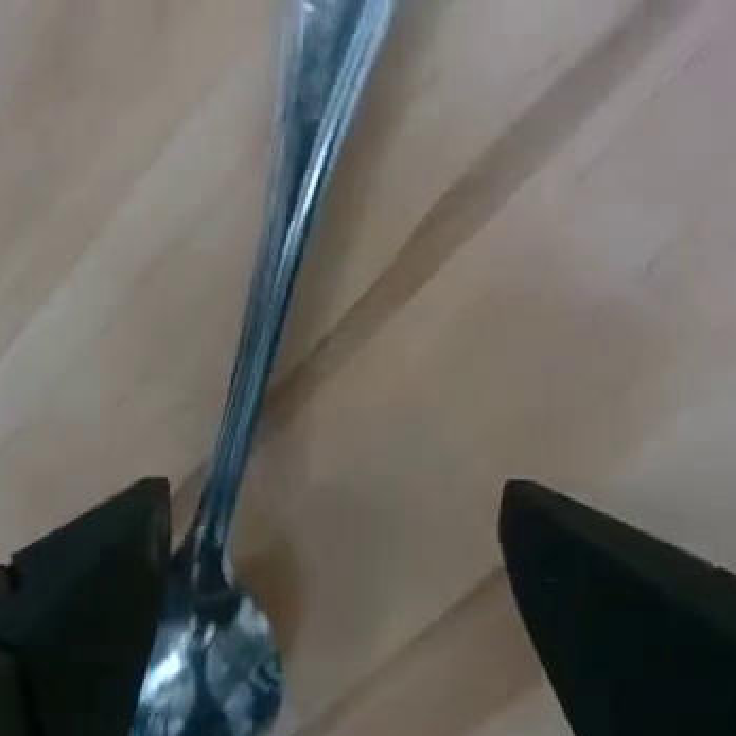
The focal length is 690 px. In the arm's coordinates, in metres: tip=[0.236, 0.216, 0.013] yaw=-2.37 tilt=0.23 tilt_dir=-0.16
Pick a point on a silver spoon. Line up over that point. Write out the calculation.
Silver spoon: at (261, 359)
Spot straight below the gripper: (342, 485)
Gap right in the picture ≈ -0.013 m
Gap up in the picture ≈ 0.022 m
Picture right, in the arm's axes = (cos(yaw), sin(yaw)) = (cos(-2.37), sin(-2.37)) = (-0.717, -0.697)
Picture up, in the arm's axes = (-sin(yaw), cos(yaw)) = (0.697, -0.717)
Move = gap right · picture right + gap up · picture up = -0.013 · (-0.717, -0.697) + 0.022 · (0.697, -0.717) = (0.025, -0.007) m
Goal = tip + move = (0.236, 0.216) + (0.025, -0.007) = (0.261, 0.209) m
Length of the move = √(0.025² + (-0.007)²) = 0.026 m
Lined up already (within 0.02 m)? 0.026 ≥ 0.02, so no
